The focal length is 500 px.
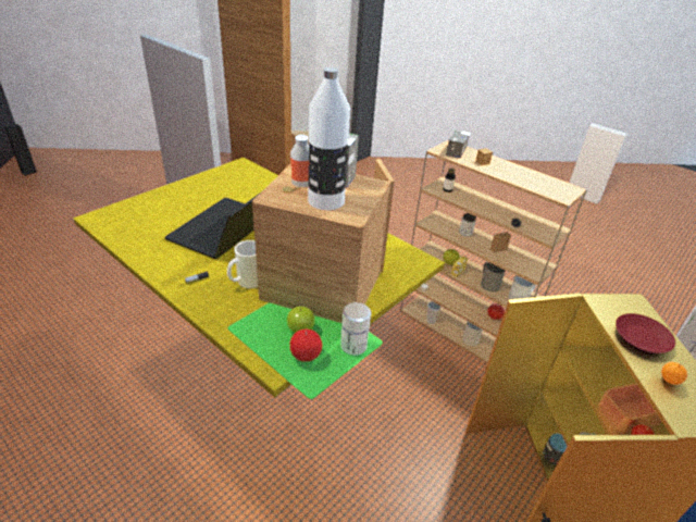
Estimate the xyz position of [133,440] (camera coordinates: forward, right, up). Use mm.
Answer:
(2026, -875, -733)

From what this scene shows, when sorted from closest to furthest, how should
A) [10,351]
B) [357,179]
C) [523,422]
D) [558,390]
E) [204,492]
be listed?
[357,179] < [204,492] < [558,390] < [523,422] < [10,351]

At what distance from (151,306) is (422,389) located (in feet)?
4.875

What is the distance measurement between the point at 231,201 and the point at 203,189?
0.155m

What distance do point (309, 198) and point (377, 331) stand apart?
1.535 metres

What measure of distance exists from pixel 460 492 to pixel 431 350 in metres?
0.738

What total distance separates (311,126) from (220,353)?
1634mm

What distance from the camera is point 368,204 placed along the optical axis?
120.8 centimetres

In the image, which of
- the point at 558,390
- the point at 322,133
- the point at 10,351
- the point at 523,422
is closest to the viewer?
the point at 322,133

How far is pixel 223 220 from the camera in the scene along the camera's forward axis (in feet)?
5.465

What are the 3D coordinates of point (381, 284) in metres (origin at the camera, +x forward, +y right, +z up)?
(1.462, 0.097, -0.069)

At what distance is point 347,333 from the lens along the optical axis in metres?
1.189

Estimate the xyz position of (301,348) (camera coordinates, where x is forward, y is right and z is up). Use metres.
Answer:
(1.159, -0.108, -0.204)

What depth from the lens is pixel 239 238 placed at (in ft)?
5.167

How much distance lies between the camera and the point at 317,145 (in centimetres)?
108.7

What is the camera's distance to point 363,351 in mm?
1233

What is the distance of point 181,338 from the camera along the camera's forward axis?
249.0 cm

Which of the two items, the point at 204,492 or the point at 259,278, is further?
the point at 204,492

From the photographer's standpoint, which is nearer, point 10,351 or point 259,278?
point 259,278

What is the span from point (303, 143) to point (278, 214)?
18.6cm

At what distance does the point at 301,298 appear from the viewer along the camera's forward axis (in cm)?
131.5

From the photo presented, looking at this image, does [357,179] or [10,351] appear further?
[10,351]

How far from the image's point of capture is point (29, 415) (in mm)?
2091
